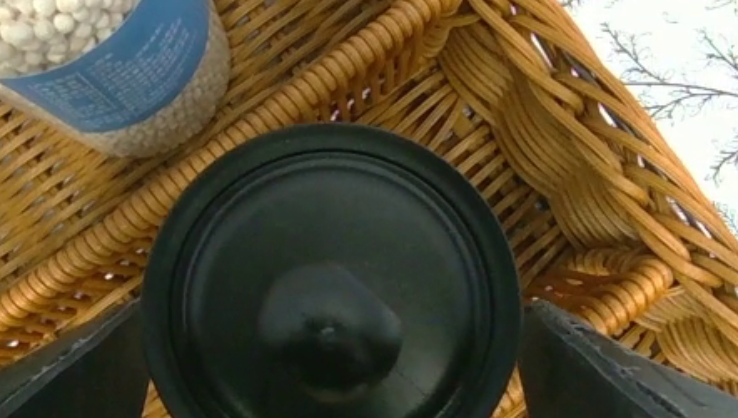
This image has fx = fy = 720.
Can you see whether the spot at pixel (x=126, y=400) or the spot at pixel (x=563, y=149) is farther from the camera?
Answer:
spot at pixel (x=563, y=149)
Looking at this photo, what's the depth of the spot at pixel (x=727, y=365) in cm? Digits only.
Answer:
19.3
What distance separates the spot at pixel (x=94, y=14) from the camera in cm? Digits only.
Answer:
12.6
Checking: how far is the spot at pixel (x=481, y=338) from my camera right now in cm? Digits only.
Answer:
11.8
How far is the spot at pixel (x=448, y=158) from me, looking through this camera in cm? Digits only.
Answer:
22.7
